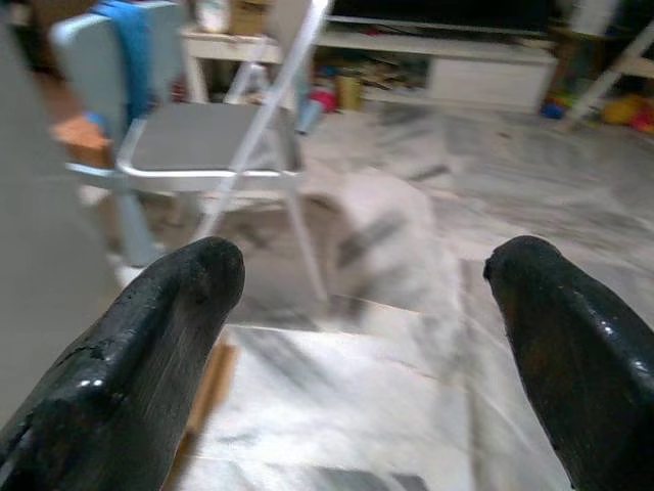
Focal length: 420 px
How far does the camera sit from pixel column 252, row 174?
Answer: About 0.817 metres.
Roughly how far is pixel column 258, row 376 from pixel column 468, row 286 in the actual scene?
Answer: About 0.608 metres.
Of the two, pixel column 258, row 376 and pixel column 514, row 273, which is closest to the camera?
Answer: Pixel column 514, row 273.
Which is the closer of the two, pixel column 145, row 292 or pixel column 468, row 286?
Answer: Pixel column 145, row 292.
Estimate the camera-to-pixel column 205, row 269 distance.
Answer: About 0.084 metres.
